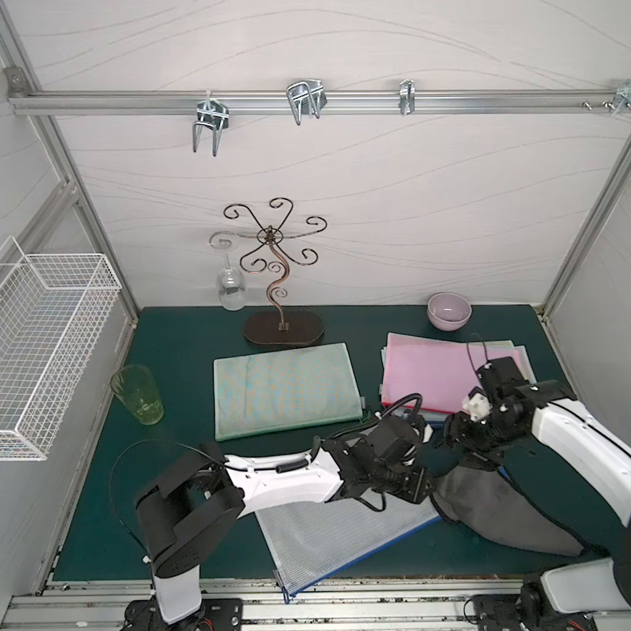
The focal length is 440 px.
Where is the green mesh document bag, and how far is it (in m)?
(300, 389), 1.035 m
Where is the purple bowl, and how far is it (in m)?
(447, 311), 1.197 m
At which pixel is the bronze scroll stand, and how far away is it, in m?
(278, 327), 1.177 m
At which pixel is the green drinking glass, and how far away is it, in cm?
(134, 385), 96.3 cm
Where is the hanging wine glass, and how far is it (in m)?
(231, 282), 0.980 m
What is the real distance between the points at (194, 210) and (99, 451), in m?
0.594
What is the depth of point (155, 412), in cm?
100.1
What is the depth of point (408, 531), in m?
0.847
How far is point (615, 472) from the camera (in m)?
0.489
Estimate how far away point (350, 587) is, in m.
0.809
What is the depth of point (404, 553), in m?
0.829
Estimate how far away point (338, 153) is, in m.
0.929
